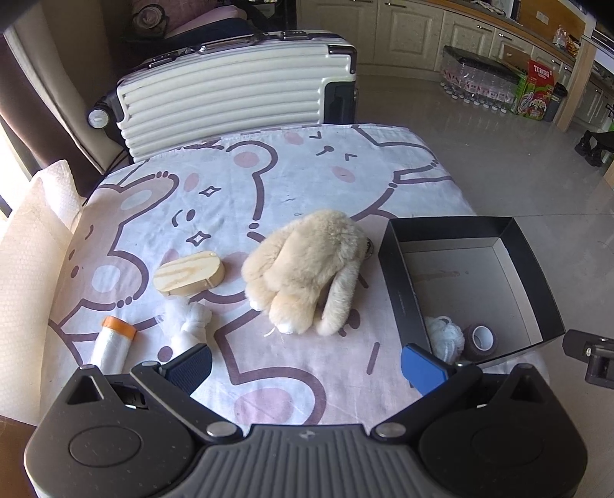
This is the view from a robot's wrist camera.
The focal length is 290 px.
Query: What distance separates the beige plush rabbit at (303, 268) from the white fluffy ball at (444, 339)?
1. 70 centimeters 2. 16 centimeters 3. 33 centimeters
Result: 2.
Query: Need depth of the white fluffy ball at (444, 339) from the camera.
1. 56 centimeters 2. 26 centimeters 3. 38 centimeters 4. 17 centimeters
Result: 2.
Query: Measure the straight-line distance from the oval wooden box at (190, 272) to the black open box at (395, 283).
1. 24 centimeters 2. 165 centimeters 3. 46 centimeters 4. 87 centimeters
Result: 1.
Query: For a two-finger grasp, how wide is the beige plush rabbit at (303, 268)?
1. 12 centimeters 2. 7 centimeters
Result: 1.
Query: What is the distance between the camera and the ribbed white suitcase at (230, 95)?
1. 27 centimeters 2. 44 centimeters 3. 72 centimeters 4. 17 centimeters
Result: 2.
